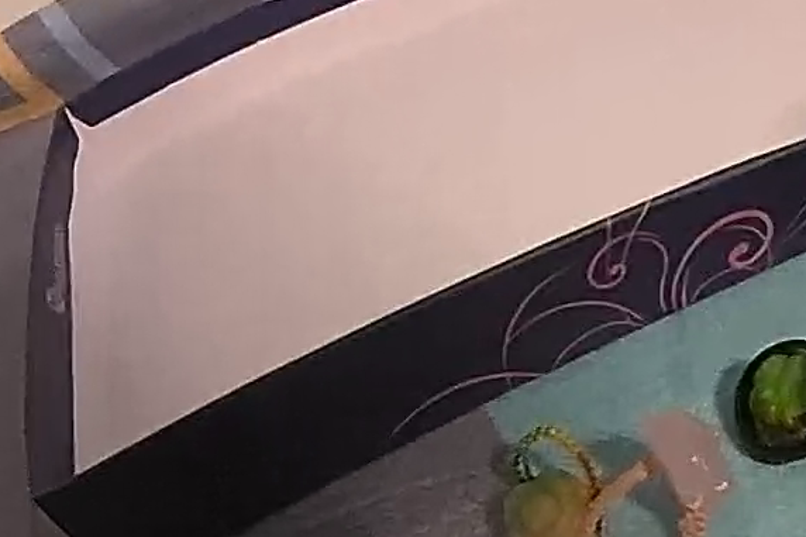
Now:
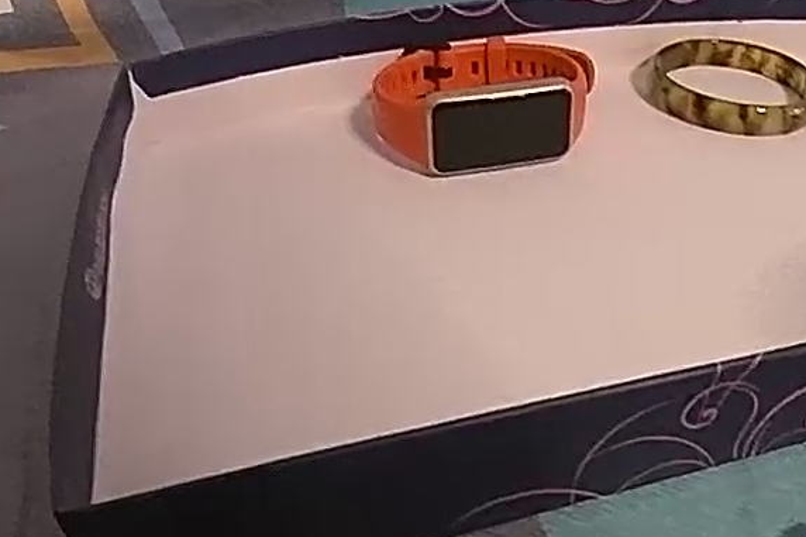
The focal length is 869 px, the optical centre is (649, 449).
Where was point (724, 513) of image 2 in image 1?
[662, 366]
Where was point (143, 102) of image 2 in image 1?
[85, 131]
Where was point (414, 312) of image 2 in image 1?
[352, 250]
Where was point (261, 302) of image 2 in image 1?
[215, 279]
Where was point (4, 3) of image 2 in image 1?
out of view
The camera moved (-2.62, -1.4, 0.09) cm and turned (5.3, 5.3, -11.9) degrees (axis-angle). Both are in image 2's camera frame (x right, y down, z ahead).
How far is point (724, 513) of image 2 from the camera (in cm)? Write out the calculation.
In image 1: (662, 366)
Lens distortion: small
With the camera's turn undone = (662, 366) rotated by (-5.3, -5.3, 11.9) degrees = (591, 442)
Shift in x = 591 − 724 = -133 px
Pixels from centre = 591 − 649 = -58 px
Depth = (focal length × move right − pixels from centre × move ahead) / shift = (869 × (-2.62) − (-58) × 0.09) / (-133) = (-2276.78 − (-5.22)) / (-133) = -2271.56 / (-133) = 17.1 cm
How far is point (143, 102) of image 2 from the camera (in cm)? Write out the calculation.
In image 1: (85, 131)
Lens distortion: too large to triangulate
Depth by eye ≈ 22.6 cm
